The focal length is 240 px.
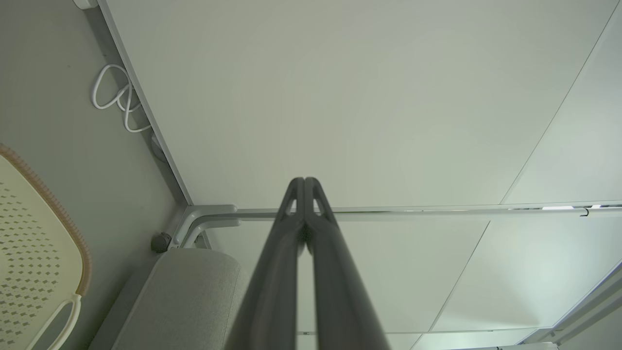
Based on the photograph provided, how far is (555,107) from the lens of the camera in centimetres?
65.5

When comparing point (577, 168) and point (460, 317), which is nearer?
point (577, 168)

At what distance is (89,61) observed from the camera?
554 millimetres

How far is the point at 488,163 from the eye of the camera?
76.9 centimetres

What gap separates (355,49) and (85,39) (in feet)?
2.16

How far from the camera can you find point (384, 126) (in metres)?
0.69

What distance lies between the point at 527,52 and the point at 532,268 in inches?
40.89

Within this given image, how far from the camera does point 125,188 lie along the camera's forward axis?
656 mm

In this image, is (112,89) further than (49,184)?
Yes

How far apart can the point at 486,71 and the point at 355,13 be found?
0.37 metres

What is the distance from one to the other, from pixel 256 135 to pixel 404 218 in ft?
2.00

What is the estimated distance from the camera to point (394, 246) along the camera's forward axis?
97.6cm

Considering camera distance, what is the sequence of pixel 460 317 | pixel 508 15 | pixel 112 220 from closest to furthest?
1. pixel 508 15
2. pixel 112 220
3. pixel 460 317

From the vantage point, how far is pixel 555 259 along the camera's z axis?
103.5cm

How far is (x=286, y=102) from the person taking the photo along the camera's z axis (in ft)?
2.12

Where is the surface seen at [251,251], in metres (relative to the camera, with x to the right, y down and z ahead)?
(-0.258, 0.362, 1.017)

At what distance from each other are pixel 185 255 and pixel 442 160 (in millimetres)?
838

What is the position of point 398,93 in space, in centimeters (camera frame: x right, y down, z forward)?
(23.4, -19.9, 63.5)

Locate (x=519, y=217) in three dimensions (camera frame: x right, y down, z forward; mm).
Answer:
(785, 191, 872)

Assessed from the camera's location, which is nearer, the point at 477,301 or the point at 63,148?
the point at 63,148

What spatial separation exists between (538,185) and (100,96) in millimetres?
1396

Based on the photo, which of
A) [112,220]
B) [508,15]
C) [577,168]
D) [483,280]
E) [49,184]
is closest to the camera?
[49,184]

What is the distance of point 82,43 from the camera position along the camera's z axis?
53.6cm
